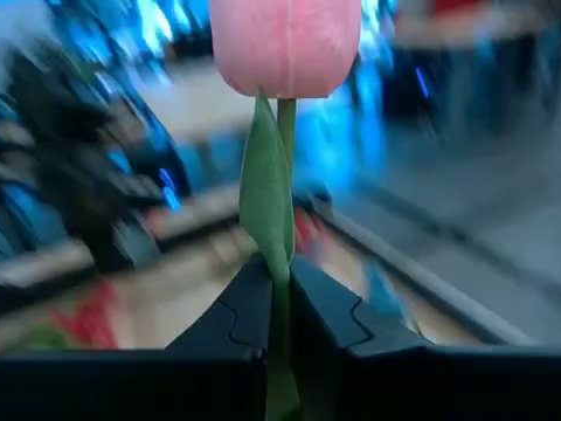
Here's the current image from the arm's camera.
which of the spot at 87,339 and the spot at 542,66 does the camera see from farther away the spot at 542,66
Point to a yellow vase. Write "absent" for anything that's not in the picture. absent
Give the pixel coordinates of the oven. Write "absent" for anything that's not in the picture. absent
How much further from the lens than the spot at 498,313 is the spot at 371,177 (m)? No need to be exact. approx. 1.3 meters
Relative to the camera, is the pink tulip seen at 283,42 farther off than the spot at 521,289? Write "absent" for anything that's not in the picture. no
